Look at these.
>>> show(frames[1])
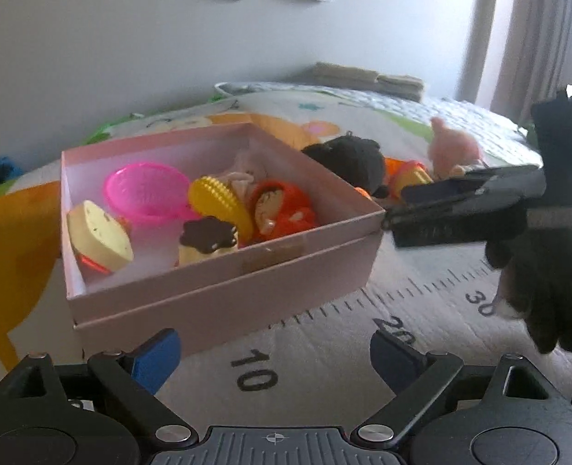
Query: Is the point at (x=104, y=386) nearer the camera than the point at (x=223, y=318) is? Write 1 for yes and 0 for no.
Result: 1
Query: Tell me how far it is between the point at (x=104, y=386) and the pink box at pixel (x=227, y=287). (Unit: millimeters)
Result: The point at (x=104, y=386) and the pink box at pixel (x=227, y=287) are 105 mm apart.
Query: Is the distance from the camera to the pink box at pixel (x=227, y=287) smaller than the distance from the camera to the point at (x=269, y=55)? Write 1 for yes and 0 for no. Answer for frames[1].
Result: 1
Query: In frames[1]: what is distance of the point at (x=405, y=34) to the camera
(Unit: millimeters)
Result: Looking through the camera, the point at (x=405, y=34) is about 1273 mm away.
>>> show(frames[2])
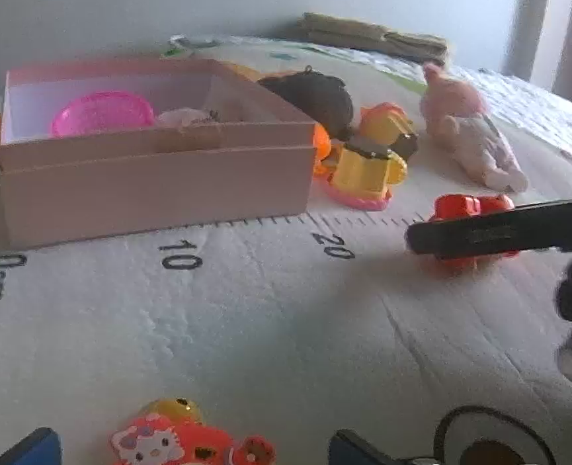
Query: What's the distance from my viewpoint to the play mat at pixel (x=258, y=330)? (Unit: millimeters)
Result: The camera is separated from the play mat at pixel (x=258, y=330) by 237 mm.
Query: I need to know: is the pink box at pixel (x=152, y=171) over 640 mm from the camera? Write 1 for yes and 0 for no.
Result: 0
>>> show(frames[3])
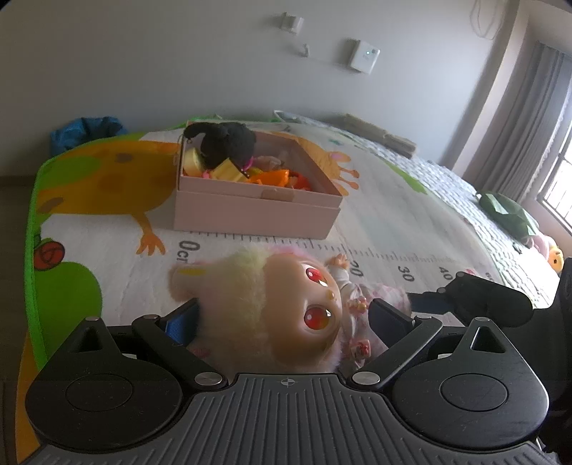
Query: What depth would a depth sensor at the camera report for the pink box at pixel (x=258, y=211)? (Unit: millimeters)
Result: The z-distance from the camera to the pink box at pixel (x=258, y=211) is 292 mm.
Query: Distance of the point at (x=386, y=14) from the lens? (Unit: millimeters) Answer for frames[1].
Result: The point at (x=386, y=14) sits 1173 mm from the camera.
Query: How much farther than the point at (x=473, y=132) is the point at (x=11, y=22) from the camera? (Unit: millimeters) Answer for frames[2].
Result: Along the viewing axis, the point at (x=11, y=22) lies beyond the point at (x=473, y=132) by 444 mm.
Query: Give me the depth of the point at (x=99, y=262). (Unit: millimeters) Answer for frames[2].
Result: The point at (x=99, y=262) sits 262 mm from the camera.
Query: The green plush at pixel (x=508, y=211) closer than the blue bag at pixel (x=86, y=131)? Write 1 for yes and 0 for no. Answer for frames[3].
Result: 0
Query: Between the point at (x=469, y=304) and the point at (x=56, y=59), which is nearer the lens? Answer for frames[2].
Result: Of the point at (x=56, y=59) and the point at (x=469, y=304), the camera is closer to the point at (x=469, y=304).
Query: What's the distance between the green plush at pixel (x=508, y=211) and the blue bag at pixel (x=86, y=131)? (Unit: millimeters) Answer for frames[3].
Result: The 3D distance between the green plush at pixel (x=508, y=211) and the blue bag at pixel (x=86, y=131) comes to 2078 mm.
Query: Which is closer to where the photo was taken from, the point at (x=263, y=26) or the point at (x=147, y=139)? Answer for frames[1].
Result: Between the point at (x=263, y=26) and the point at (x=147, y=139), the one more in the foreground is the point at (x=147, y=139).
